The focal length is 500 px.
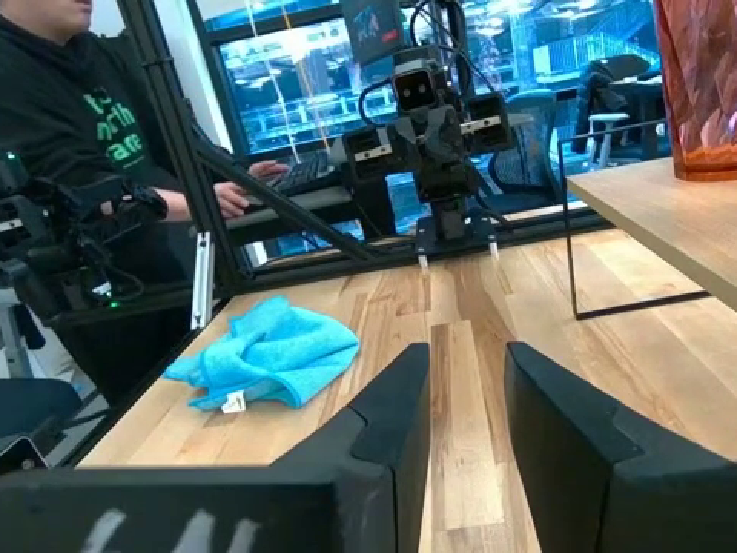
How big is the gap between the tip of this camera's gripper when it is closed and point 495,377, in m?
0.34

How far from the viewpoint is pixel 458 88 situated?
0.57 metres

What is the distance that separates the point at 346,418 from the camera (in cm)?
7.0

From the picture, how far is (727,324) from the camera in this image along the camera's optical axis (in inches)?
16.30

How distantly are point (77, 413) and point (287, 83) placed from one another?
2830mm

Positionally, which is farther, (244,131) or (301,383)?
(244,131)

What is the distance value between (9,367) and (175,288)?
1042mm

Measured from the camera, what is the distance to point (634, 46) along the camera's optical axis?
3.15 m

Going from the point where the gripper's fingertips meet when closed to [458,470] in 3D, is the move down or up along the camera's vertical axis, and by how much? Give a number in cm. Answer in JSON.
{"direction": "down", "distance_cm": 11.5}

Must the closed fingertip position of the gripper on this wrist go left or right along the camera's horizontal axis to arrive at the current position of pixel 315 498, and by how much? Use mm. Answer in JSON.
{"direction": "left", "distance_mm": 27}

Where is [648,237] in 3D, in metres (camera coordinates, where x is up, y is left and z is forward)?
(0.023, -0.161, 0.270)

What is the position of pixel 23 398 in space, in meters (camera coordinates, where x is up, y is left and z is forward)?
(-0.324, 0.906, 1.427)

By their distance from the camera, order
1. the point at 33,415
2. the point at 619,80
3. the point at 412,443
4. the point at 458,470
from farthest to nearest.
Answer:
the point at 619,80
the point at 33,415
the point at 458,470
the point at 412,443

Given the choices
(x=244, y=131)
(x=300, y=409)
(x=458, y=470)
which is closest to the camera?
(x=458, y=470)

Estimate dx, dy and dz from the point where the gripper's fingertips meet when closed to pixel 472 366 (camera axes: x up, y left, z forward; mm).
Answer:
(-64, -74, 350)

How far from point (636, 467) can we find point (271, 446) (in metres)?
0.40

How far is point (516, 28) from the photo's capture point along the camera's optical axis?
128.43 inches

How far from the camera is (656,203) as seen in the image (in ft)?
1.02

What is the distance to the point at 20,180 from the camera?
76.1cm

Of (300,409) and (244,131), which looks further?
(244,131)

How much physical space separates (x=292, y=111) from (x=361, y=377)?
11.597ft

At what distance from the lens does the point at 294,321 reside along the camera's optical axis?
562 mm

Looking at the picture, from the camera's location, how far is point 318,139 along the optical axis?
3778 mm

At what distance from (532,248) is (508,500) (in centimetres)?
47.4

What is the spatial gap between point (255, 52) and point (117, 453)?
366.6cm

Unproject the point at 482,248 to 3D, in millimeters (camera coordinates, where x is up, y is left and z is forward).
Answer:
(43, -176, 751)

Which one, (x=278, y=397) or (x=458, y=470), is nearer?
(x=458, y=470)
